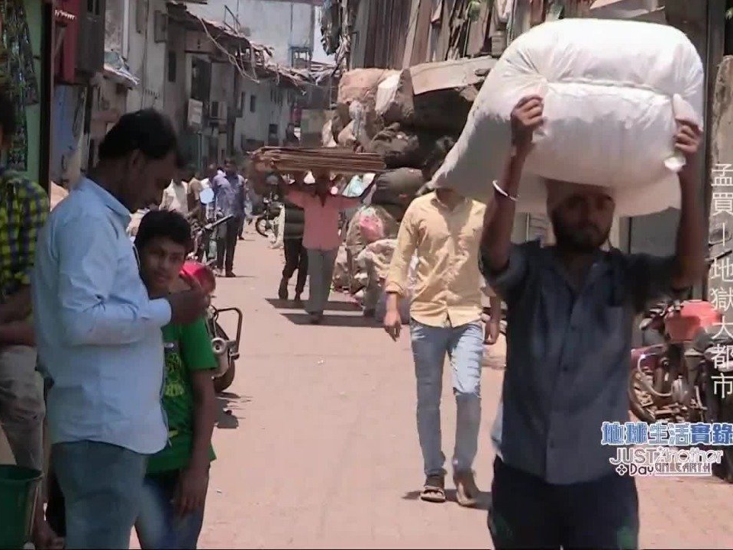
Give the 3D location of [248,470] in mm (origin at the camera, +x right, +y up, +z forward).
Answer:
(-677, -1124, 7670)

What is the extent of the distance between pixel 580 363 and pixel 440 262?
11.7 feet

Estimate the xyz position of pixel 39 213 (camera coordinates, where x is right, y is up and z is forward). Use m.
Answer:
(-1.18, 0.22, 4.79)

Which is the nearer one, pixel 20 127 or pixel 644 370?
pixel 20 127

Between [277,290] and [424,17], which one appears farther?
[424,17]

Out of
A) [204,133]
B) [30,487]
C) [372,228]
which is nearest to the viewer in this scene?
[30,487]

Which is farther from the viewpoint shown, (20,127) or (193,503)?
(20,127)

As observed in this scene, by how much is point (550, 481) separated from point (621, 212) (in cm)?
90

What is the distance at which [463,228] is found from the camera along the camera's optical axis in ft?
23.2

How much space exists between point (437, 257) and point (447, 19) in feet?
46.9

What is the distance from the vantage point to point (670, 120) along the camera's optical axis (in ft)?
11.6

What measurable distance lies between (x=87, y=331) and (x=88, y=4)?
53.7 ft

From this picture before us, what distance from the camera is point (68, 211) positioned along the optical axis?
351cm

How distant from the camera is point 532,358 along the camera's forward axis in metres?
3.52

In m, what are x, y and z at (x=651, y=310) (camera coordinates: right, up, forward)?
(2.03, -0.25, 9.61)

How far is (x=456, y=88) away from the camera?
16.6 meters

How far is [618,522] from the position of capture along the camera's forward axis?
3.49 meters

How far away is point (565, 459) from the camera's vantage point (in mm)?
3441

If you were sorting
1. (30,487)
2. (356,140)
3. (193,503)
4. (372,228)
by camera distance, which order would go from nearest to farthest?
(193,503), (30,487), (372,228), (356,140)

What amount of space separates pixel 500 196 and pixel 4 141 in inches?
92.5

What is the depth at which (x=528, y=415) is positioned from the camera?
11.5 ft

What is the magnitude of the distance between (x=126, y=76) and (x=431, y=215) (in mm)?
19218

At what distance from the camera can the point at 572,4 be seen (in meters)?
14.0
